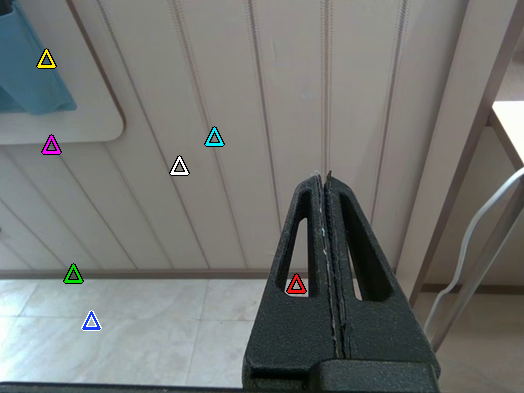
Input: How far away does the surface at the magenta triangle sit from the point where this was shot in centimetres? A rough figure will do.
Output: 74 cm.
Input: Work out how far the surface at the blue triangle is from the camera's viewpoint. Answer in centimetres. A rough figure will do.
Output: 101 cm.
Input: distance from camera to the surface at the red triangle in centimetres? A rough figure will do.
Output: 103 cm.
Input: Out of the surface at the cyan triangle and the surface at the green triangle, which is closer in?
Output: The surface at the cyan triangle.
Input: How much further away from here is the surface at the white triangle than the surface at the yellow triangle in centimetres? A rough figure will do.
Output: 16 cm.
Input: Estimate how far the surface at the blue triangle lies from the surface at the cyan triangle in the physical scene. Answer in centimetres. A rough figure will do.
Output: 67 cm.
